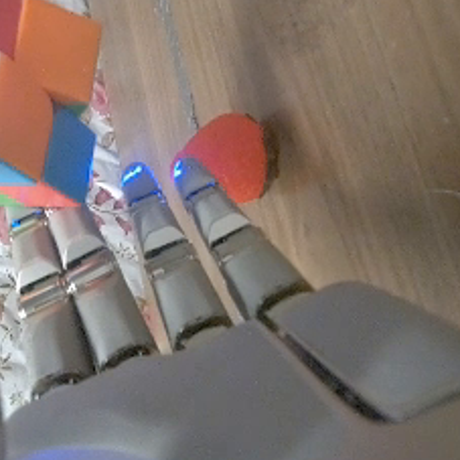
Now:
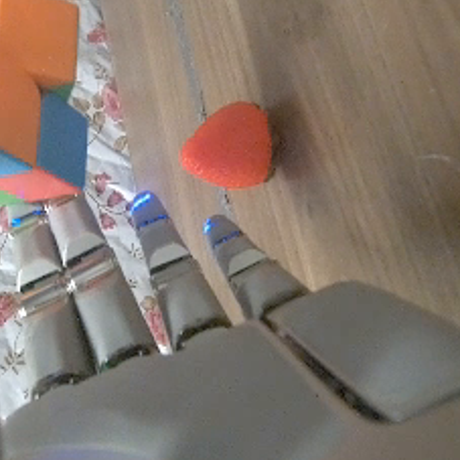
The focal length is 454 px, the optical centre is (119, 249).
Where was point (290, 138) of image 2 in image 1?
[286, 153]
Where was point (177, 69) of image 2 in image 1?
[166, 68]
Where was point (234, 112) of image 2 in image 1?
[227, 123]
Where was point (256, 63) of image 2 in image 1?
[250, 70]
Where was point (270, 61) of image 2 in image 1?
[265, 70]
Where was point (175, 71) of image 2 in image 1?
[164, 70]
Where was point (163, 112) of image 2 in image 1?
[151, 111]
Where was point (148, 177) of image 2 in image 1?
hidden
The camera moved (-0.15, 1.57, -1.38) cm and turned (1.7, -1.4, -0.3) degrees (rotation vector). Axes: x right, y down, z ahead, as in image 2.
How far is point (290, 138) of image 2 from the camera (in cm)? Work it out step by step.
Match in image 1: (286, 153)
Lens distortion: small, but non-square pixels can throw off triangulation
Depth by eye ≈ 21.8 cm
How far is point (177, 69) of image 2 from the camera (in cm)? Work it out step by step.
Match in image 1: (166, 68)
Lens distortion: small, but non-square pixels can throw off triangulation
Depth by eye ≈ 36.6 cm
